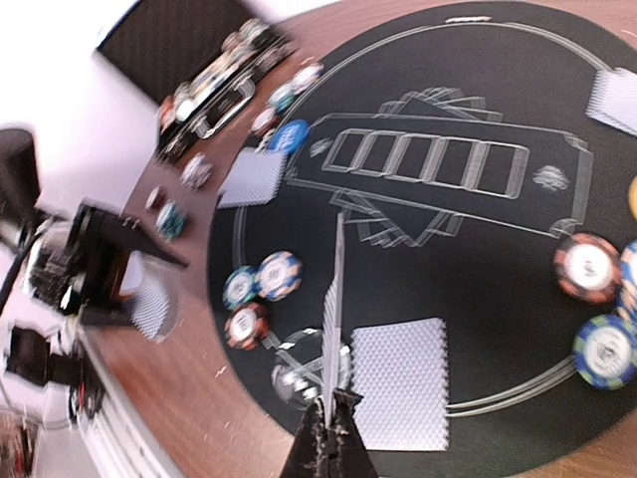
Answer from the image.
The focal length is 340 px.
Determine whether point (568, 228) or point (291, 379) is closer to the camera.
point (568, 228)
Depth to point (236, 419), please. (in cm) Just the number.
25.7
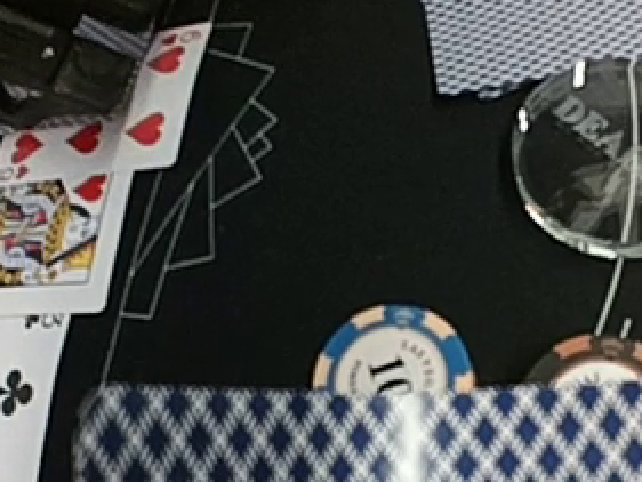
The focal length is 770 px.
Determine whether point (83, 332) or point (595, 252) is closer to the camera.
point (595, 252)
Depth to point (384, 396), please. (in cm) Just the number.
6.2
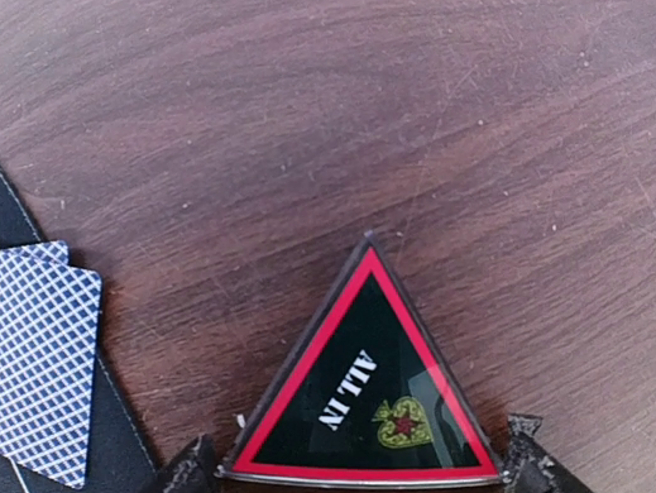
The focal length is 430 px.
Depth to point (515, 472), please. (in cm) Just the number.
7.7
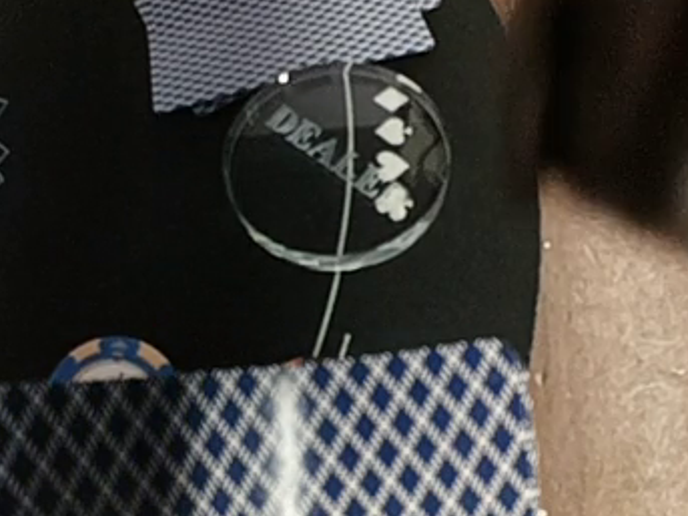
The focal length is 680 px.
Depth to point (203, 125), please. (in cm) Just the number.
19.2
